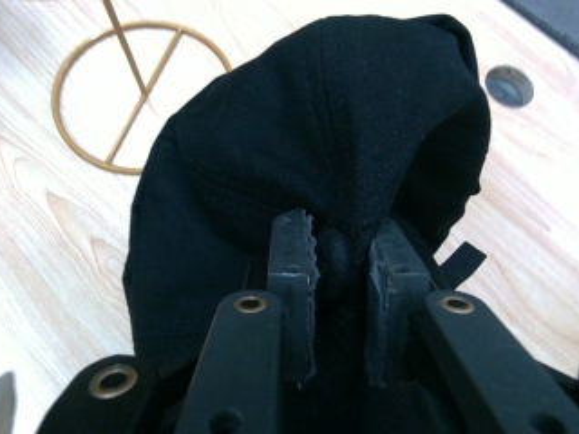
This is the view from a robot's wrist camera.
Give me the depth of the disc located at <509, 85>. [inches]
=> 15.3 in
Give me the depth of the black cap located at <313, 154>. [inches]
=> 3.9 in
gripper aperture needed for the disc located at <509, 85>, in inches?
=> 1.9 in
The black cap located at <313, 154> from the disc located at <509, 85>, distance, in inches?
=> 14.7 in
